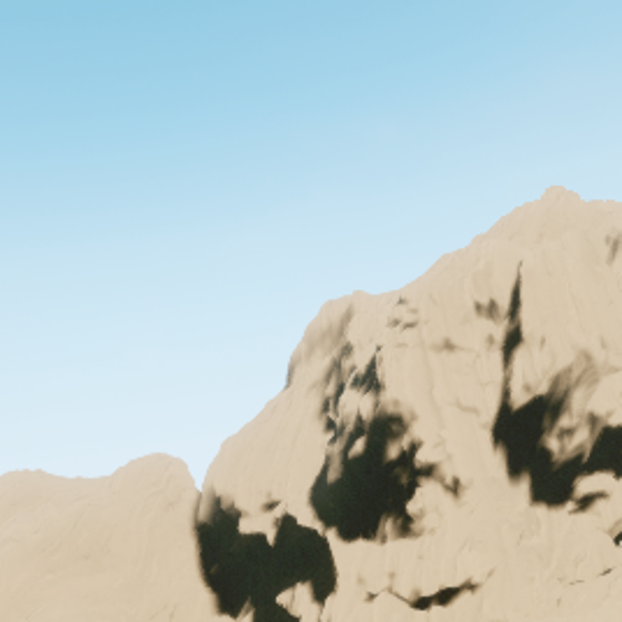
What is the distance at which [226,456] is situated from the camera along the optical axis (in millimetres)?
75782

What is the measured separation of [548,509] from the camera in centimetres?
5929

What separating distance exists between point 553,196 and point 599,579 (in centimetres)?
3673

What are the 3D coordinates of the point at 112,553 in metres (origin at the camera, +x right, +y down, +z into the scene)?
(-19.52, 22.65, 74.52)

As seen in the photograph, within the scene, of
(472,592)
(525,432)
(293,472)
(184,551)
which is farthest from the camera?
(184,551)

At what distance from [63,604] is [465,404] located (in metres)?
38.9

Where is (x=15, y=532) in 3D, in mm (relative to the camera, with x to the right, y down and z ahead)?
(-28200, 20359, 71618)

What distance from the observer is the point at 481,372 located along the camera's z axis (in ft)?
178

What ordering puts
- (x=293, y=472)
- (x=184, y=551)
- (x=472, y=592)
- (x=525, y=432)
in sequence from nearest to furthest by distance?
(x=472, y=592) < (x=525, y=432) < (x=293, y=472) < (x=184, y=551)

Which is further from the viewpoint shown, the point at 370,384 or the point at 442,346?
the point at 370,384

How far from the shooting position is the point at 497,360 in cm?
5451

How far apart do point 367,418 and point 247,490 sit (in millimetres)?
19864

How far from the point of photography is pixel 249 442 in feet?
244

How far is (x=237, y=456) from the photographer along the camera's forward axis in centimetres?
7383

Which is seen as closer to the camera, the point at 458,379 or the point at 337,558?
the point at 458,379

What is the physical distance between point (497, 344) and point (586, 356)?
18.6ft

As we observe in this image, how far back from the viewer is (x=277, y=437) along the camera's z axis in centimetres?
7245

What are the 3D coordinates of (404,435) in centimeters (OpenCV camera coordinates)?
(596, 791, 5353)

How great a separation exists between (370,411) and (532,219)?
30468mm

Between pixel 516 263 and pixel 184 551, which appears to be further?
pixel 184 551

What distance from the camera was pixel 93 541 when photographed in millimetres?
73863

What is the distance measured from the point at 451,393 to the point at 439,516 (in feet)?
25.9

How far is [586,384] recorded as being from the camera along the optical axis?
5563 cm
